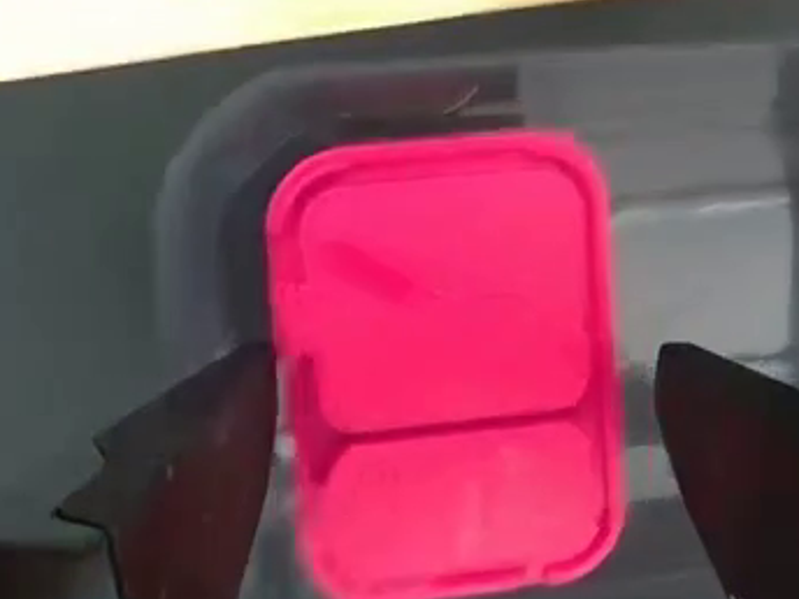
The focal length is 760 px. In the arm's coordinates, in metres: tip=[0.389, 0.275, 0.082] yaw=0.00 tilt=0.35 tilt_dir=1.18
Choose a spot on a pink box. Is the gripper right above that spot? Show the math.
Pink box: pixel (444, 356)
Spot straight below the gripper: (461, 369)
Offset right in the picture ≈ -0.003 m
Offset up in the picture ≈ 0.002 m
Picture right, in the arm's axes = (cos(yaw), sin(yaw)) = (cos(0.00), sin(0.00)) = (1.000, 0.000)
Picture up, in the arm's axes = (-sin(yaw), cos(yaw)) = (0.000, 1.000)
Move = offset right × picture right + offset up × picture up = -0.003 × (1.000, 0.000) + 0.002 × (0.000, 1.000) = (-0.003, 0.002) m
New position = tip + move = (0.389, 0.275) + (-0.003, 0.002) = (0.386, 0.277) m
Length of the move = √((-0.003)² + 0.002²) = 0.004 m
Lined up (within 0.02 m)? 0.004 < 0.02, so yes
